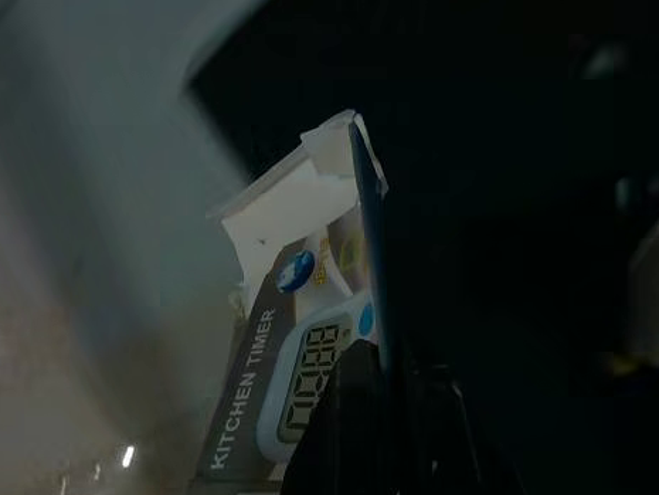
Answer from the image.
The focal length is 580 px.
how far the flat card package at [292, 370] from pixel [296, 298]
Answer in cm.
approx. 2.6 cm
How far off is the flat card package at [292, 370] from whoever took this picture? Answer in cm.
approx. 14.4 cm
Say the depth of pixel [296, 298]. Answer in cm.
approx. 16.4 cm
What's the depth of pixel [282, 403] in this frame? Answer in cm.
approx. 13.6 cm
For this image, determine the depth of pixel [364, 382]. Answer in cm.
approx. 8.9 cm
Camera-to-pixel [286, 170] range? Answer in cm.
approx. 18.5 cm
